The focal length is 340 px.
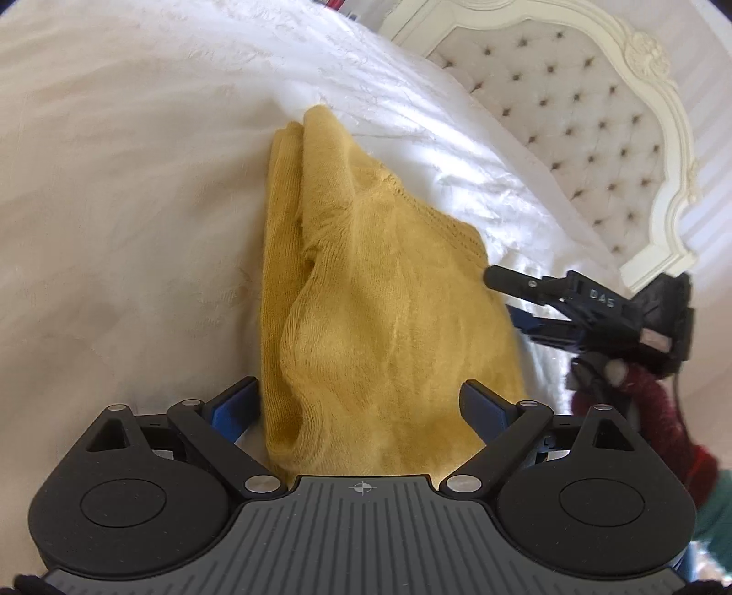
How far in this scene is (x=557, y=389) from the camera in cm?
31.6

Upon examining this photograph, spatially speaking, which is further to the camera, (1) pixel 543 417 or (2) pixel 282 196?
(2) pixel 282 196

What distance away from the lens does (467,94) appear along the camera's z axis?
99.0 cm

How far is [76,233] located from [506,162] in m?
0.990

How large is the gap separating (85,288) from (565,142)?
1.634 m

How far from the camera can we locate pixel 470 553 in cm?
4.2

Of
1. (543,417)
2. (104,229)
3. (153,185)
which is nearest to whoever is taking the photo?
(543,417)

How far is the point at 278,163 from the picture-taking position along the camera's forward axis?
0.203m

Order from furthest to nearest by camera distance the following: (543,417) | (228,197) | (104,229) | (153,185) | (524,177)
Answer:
(524,177) → (228,197) → (153,185) → (104,229) → (543,417)

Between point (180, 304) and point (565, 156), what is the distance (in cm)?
160.0

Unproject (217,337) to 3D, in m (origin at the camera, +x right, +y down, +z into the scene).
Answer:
(-0.061, 0.013, 0.135)

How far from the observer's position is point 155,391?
0.107 m

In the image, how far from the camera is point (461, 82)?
122.6 cm

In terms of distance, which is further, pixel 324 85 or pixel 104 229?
pixel 324 85

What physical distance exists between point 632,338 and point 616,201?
148.5 cm

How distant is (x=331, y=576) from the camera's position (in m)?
0.039

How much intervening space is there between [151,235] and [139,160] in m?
0.056

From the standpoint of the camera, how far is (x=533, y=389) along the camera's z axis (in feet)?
0.951

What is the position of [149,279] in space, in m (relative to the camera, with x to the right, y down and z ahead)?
(-0.091, -0.011, 0.125)

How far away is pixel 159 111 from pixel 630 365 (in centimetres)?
39.4

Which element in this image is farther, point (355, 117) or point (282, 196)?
point (355, 117)

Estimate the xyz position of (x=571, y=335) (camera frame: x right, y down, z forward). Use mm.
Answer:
(176, 25, 246)

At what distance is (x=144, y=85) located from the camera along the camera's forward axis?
174mm
